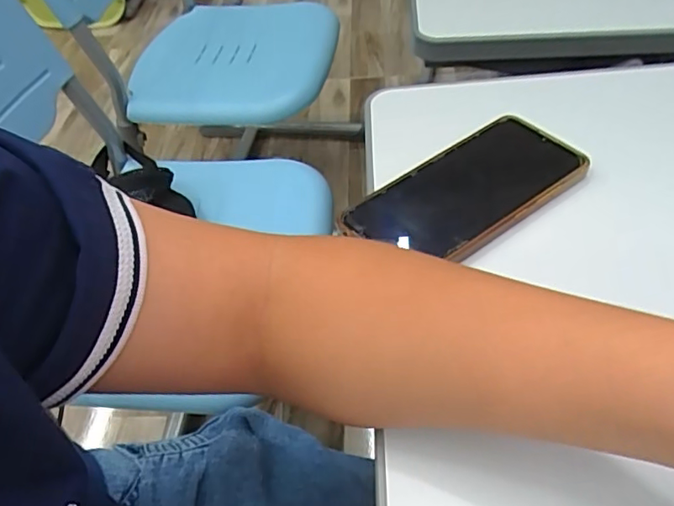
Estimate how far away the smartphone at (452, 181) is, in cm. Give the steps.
Edge pixels: (341, 220), (588, 158)
Actual size across the line of sight ≈ 16.4 cm
Size in pixels = sqrt((588 - 341)^2 + (220 - 158)^2) = 255 px
Focal length ≈ 560 px
Distance = focal length * actual size / size in pixels = 560 * 16.4 / 255 = 36.0 cm
